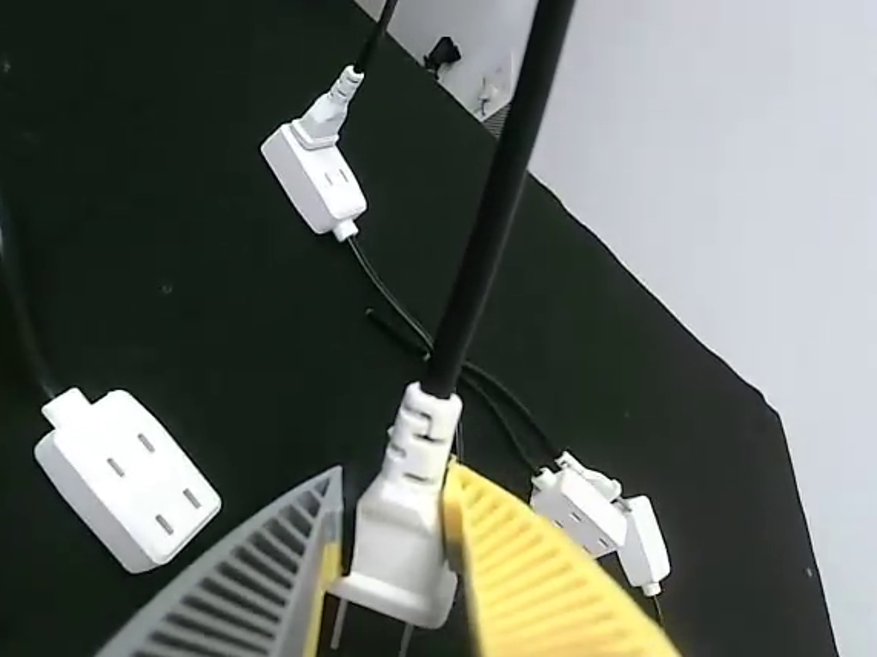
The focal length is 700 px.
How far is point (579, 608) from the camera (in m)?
0.09
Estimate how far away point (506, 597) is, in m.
0.09
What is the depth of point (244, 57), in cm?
35.6
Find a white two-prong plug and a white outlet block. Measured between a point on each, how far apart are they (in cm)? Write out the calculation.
White two-prong plug: at (395, 545), depth ≈ 11.9 cm
White outlet block: at (125, 481), depth ≈ 20.8 cm
Difference in the image plane ≈ 8.2 cm
Depth difference = 20.8 − 11.9 = 8.9 cm
Total distance = √(difference in the image plane² + depth difference²) = √(8.2² + 8.9²) = 12.1 cm
